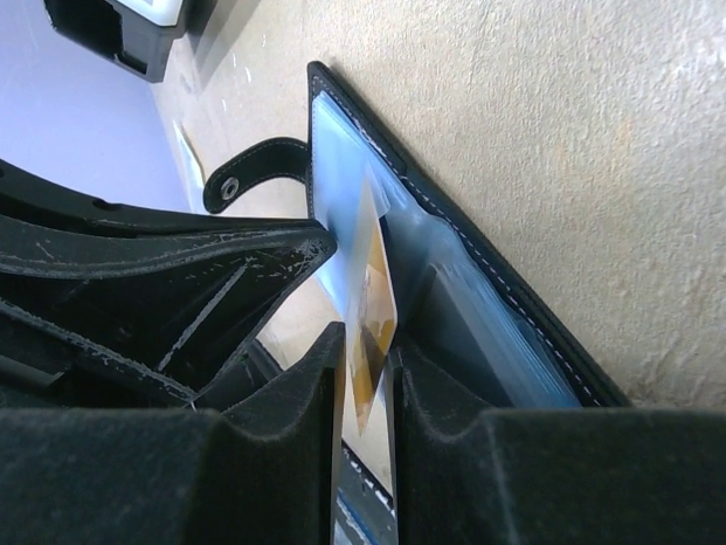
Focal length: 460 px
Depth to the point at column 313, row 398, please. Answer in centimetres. Approximately 8.5 centimetres.
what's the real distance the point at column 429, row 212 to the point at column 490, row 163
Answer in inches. Approximately 0.9 inches.
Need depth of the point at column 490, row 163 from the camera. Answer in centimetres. Approximately 10.2 centimetres.
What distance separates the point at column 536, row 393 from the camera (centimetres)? Approximately 10.2 centimetres.
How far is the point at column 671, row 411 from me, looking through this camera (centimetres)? Approximately 3.4 centimetres.
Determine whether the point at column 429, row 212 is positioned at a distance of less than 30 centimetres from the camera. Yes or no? Yes.
